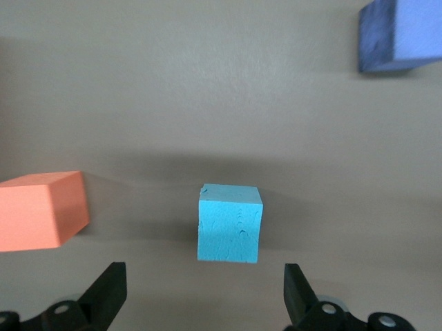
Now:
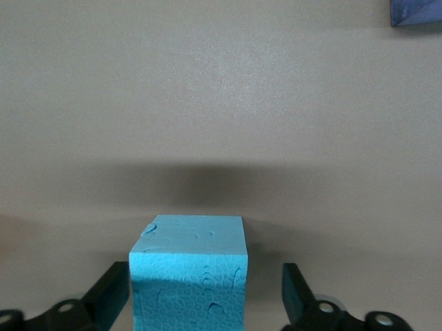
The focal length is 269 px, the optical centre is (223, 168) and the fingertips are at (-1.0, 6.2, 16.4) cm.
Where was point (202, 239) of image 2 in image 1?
[236, 196]
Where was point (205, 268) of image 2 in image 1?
[239, 210]
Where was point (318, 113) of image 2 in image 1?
[309, 124]
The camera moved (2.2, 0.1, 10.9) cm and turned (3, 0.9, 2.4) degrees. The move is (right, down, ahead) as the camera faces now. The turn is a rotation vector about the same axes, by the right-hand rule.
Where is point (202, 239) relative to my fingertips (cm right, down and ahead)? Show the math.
In image 1: (236, 196)
Lens distortion: small
Corrected for the turn = (236, 196) rotated by (-3, -0.9, -2.4) degrees = (233, 210)
Disparity in x = 233 - 202 = 31 px
Pixels from centre = 233 - 223 = 10 px
Depth = (focal length * move right - pixels from centre * move ahead) / disparity = (269 * 2.2 - 10 * 10.9) / 31 = (591.8 - 109) / 31 = 482.8 / 31 = 15.6 cm
Right of the camera = (x - centre x) * depth / focal length = (202 - 223) * 15.6 / 269 = -1.2 cm
Down from the camera = (y - centre y) * depth / focal length = (239 - 168) * 15.6 / 269 = 4.1 cm
Offset = (right, down, depth) - fingertips = (-1.2, 4.1, 15.6) - (-1.0, 6.2, 16.4) = (-0.2, -2.1, -0.8) cm
If I closed now, would that point be between the fingertips? no
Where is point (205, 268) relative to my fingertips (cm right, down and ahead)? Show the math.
In image 1: (239, 210)
Lens distortion: small
Corrected for the turn = (239, 210) rotated by (-3, -0.9, -2.4) degrees = (237, 224)
Disparity in y = 224 - 268 = -44 px
Pixels from centre = 224 - 168 = 56 px
Depth = (focal length * move down - pixels from centre * move ahead) / disparity = (269 * 0.1 - 56 * 10.9) / (-44) = (26.9 - 610.4) / (-44) = -583.5 / (-44) = 13.3 cm
Right of the camera = (x - centre x) * depth / focal length = (205 - 223) * 13.3 / 269 = -0.9 cm
Down from the camera = (y - centre y) * depth / focal length = (268 - 168) * 13.3 / 269 = 4.9 cm
Offset = (right, down, depth) - fingertips = (-0.9, 4.9, 13.3) - (-1.0, 6.2, 16.4) = (0.1, -1.3, -3.1) cm
If I closed now, would that point be between the fingertips? maybe
